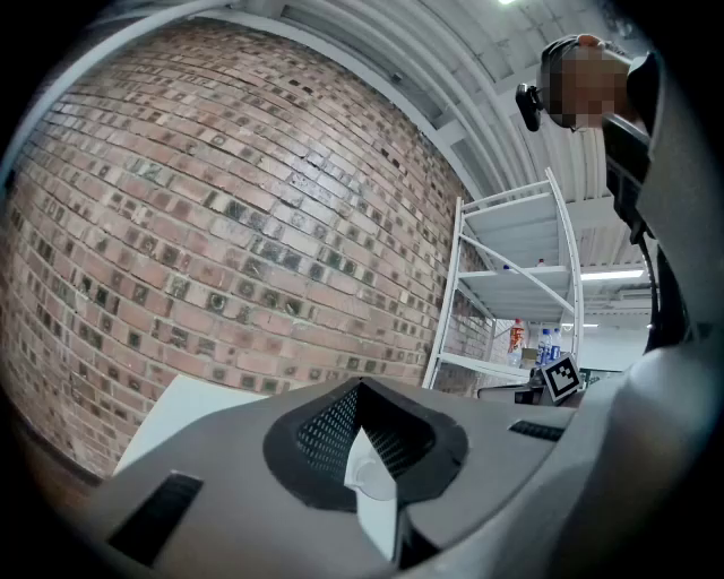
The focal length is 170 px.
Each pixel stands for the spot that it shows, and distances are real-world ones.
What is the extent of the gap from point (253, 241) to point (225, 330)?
252 mm

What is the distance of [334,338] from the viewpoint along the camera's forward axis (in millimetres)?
538

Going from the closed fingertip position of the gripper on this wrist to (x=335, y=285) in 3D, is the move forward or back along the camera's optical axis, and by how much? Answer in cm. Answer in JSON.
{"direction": "forward", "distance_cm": 44.0}

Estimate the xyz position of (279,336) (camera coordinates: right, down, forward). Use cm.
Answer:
(-23.4, 14.2, 44.6)

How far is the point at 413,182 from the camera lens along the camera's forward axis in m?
0.81

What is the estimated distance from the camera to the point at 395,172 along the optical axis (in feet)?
2.40

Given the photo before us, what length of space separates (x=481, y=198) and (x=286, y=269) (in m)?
1.90

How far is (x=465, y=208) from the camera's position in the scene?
94.0 cm

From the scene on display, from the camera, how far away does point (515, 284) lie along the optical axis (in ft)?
2.29

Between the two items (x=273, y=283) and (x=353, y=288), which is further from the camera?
(x=353, y=288)

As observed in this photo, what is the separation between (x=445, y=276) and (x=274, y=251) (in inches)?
33.77

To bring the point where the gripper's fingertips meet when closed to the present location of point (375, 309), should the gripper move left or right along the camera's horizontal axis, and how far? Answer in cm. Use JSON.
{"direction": "right", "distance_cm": 3.8}

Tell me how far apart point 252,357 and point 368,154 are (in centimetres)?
88.4

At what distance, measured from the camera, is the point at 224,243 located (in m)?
0.37

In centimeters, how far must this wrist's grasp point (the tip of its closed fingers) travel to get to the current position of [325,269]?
45.3

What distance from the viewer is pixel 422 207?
83.0 centimetres

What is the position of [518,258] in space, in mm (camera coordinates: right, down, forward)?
(1218, -219, 1051)

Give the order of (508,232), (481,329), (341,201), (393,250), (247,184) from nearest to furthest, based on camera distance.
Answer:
(247,184), (341,201), (393,250), (508,232), (481,329)

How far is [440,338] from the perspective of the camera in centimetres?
77.5

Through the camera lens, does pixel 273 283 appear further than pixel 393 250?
No

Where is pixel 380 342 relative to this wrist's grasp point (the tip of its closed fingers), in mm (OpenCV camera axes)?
(62, 164, 534)

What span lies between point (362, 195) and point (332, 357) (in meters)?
0.61

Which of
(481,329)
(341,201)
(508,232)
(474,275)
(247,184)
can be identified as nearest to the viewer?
(247,184)

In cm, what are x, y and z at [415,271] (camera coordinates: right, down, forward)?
(24.7, -6.7, 77.1)

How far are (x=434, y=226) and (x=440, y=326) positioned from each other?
1.774ft

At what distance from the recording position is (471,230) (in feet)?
3.35

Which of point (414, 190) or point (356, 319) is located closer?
point (356, 319)
